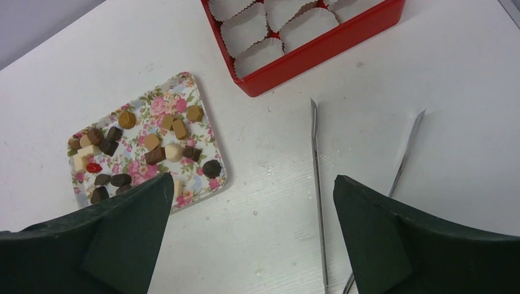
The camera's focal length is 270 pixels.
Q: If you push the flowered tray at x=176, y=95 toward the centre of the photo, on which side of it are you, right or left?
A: Left
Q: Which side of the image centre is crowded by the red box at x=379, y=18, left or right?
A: Right
